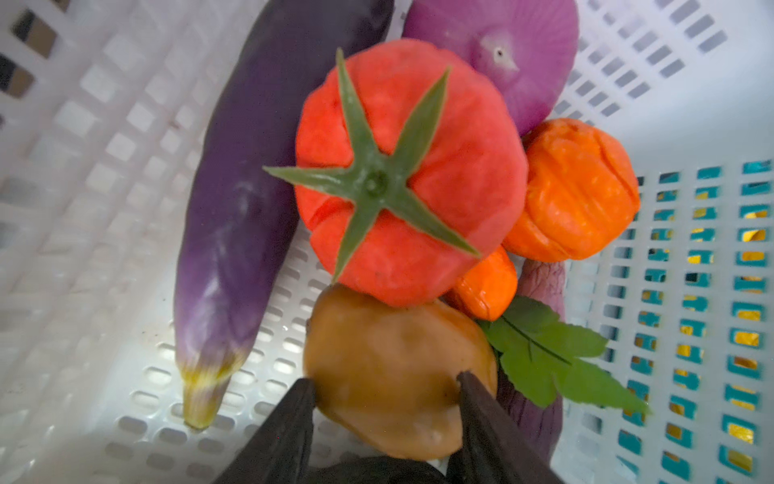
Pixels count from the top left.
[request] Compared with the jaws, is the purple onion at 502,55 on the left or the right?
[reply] right
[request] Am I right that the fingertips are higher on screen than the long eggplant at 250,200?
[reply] no
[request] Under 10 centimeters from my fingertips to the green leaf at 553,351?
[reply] yes
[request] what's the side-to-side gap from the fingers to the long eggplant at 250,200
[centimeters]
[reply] left by 4.6
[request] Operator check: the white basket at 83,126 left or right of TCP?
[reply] left
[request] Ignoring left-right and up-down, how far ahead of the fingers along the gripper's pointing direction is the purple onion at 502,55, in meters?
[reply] 0.055
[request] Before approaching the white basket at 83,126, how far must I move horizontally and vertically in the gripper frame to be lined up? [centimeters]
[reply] left by 7.9 / up by 7.9
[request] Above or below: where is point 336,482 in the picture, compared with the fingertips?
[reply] below
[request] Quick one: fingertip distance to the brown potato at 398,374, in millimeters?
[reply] 14
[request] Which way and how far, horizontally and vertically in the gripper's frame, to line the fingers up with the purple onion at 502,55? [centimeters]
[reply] right by 4.6 / up by 9.8
